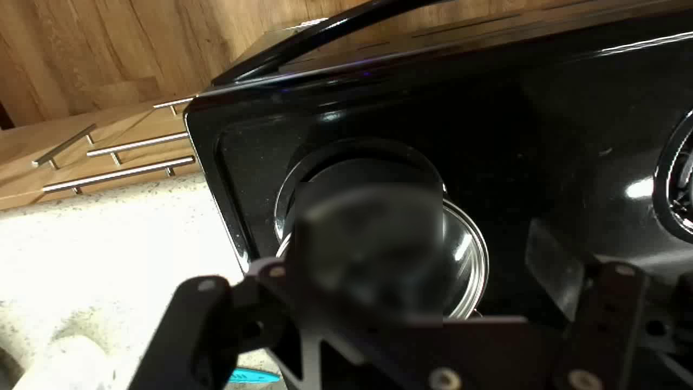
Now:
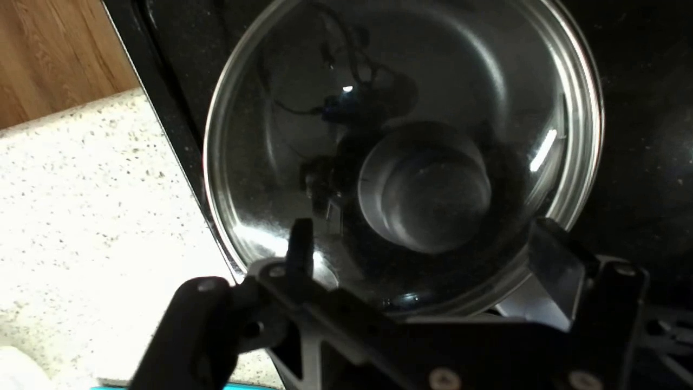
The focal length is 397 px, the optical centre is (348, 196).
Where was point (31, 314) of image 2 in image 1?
[101, 315]
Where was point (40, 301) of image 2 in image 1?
[109, 307]
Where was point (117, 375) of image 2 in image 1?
hidden
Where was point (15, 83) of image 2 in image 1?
[27, 63]
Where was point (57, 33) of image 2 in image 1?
[70, 20]
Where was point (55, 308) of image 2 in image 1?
[119, 312]
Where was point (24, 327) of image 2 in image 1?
[95, 324]
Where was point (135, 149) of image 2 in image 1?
[192, 216]
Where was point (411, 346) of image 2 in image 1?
on the gripper
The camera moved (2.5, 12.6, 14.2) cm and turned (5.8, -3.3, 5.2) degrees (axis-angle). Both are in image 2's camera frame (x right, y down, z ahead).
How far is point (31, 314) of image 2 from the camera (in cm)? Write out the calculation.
Same point in image 1: (101, 315)
Lens distortion: small
With the camera's turn undone = (101, 315) rotated by (-5.8, 3.3, -5.2) degrees = (136, 377)
Shift in x = 136 - 31 = 105 px
Pixels from centre = 136 - 348 = -212 px
Depth = (focal length * move right - pixels from centre * move ahead) / shift = (397 * 2.5 - (-212) * 14.2) / 105 = (992.5 - (-3010.4)) / 105 = 4002.9 / 105 = 38.1 cm
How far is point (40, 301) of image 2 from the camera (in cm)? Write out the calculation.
Same point in image 1: (109, 307)
Lens distortion: small
With the camera's turn undone = (109, 307) rotated by (-5.8, 3.3, -5.2) degrees = (144, 368)
Shift in x = 144 - 40 = 104 px
Pixels from centre = 144 - 348 = -204 px
Depth = (focal length * move right - pixels from centre * move ahead) / shift = (397 * 2.5 - (-204) * 14.2) / 104 = (992.5 - (-2896.8)) / 104 = 3889.3 / 104 = 37.4 cm
